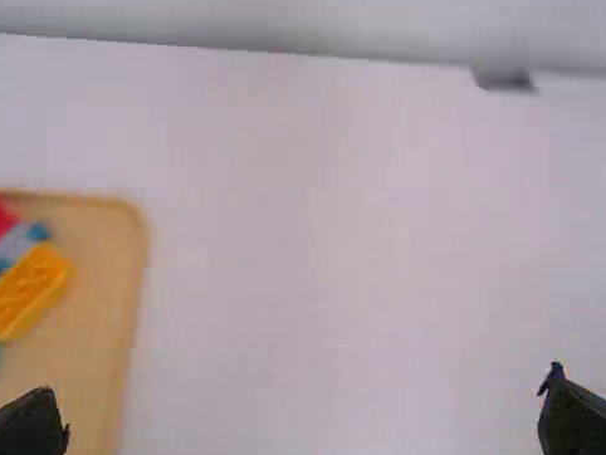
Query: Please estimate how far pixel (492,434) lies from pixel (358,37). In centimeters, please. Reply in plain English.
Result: The distance from pixel (492,434) to pixel (358,37) is 38.9 cm.
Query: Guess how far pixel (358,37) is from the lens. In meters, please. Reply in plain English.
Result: Looking through the camera, pixel (358,37) is about 0.510 m away.
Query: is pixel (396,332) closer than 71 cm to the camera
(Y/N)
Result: Y.
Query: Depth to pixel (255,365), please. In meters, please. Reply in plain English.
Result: From the viewpoint of this photo, pixel (255,365) is 0.343 m away.
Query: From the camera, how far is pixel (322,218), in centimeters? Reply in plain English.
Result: The distance from the camera to pixel (322,218) is 40.8 cm.
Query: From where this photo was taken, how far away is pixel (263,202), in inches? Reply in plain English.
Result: Pixel (263,202) lies at roughly 16.0 in from the camera.
